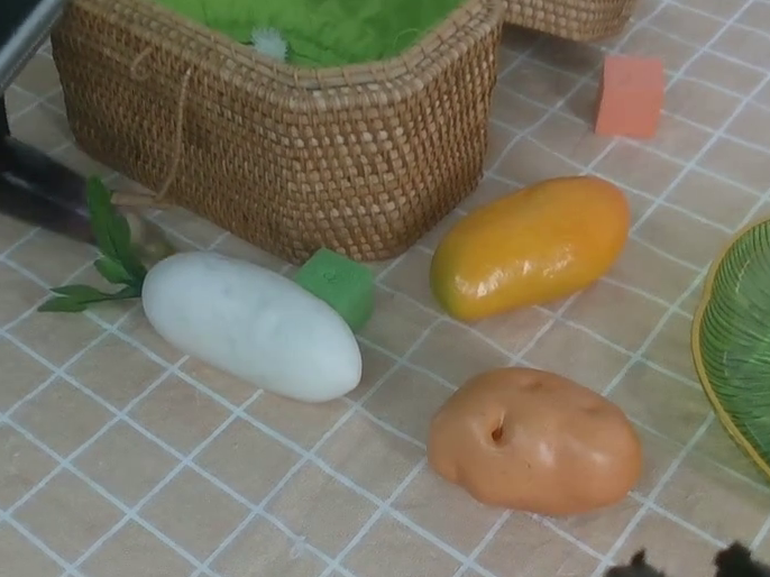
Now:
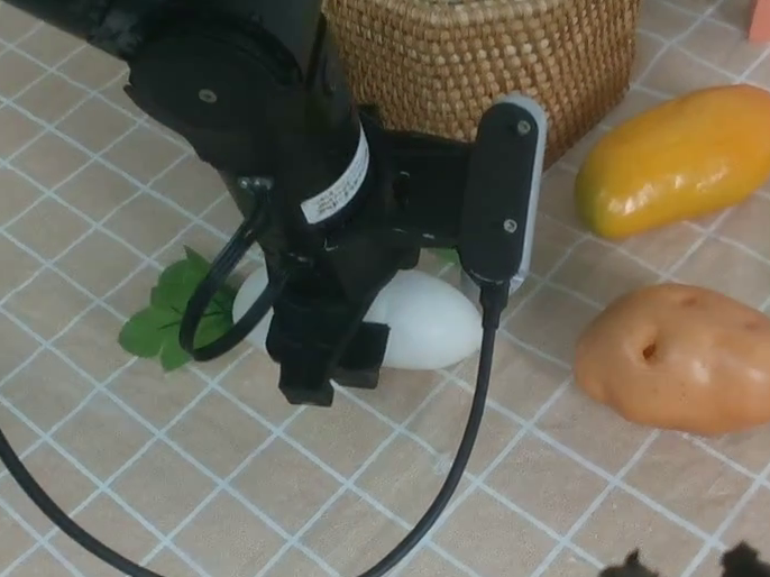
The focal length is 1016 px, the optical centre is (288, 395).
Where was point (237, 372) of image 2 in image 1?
[91, 450]
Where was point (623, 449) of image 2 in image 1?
[476, 530]
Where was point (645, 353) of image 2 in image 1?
[494, 434]
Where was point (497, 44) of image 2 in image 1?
[354, 130]
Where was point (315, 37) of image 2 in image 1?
moved
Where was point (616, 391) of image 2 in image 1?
[468, 471]
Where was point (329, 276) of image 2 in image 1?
moved
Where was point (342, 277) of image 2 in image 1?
moved
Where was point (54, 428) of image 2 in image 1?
out of view
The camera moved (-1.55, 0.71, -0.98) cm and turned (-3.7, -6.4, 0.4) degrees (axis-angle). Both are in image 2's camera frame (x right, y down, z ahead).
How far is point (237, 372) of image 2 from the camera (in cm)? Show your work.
In image 1: (91, 450)
Lens distortion: small
Without the rotation = (91, 450) rotated by (3.7, 6.4, -0.4) degrees = (207, 385)
Parallax in x = 207 - 237 = -30 px
Pixels from centre = 207 - 288 = -81 px
Depth = (focal length · move right - pixels from centre · move ahead) / parallax = (1016 · (-1.55) - (-81) · (-0.98)) / (-30) = (-1574.8 - 79.38) / (-30) = -1654.18 / (-30) = 55.1 cm
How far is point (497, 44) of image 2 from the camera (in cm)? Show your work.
In image 1: (354, 130)
Lens distortion: small
Without the rotation = (354, 130) rotated by (3.7, 6.4, -0.4) degrees = (470, 53)
Parallax in x = 470 - 497 = -27 px
Pixels from centre = 470 - 288 = 182 px
Depth = (focal length · move right - pixels from centre · move ahead) / parallax = (1016 · (-1.55) - 182 · (-0.98)) / (-27) = (-1574.8 - (-178.36)) / (-27) = -1396.44 / (-27) = 51.7 cm
